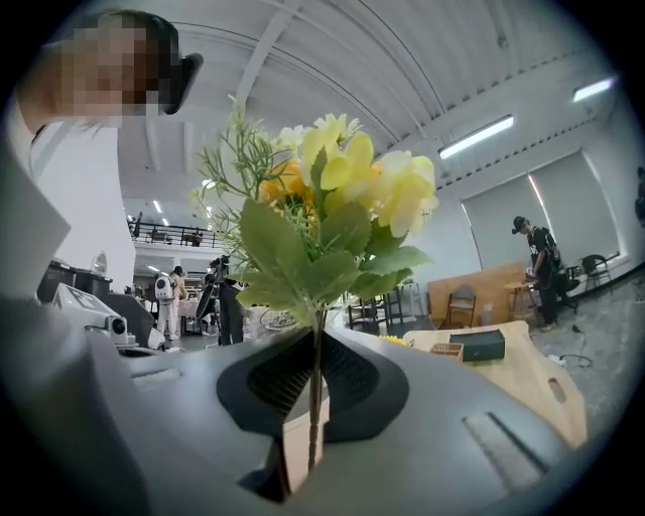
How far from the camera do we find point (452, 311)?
2392 mm

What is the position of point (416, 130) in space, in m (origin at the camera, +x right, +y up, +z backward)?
(1.250, 1.614, -1.468)

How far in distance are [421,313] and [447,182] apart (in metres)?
2.930

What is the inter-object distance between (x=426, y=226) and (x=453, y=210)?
0.705m

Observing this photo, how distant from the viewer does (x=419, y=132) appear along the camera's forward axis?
1.441 m

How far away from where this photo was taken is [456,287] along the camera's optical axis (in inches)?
95.30

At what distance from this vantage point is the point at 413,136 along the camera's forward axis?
4.964 ft

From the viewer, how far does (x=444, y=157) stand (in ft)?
4.890

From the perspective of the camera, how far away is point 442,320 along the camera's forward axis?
2435 millimetres

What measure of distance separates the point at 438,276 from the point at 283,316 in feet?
10.826

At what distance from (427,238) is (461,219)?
2.827 feet

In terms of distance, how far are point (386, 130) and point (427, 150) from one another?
880 millimetres

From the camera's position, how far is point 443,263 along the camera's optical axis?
280.8cm

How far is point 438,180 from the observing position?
251.7 cm

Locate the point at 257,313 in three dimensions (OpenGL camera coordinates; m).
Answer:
(-0.722, -0.684, -1.593)

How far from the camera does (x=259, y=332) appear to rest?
157.7 cm

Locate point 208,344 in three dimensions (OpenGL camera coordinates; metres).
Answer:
(-2.039, -1.634, -2.138)
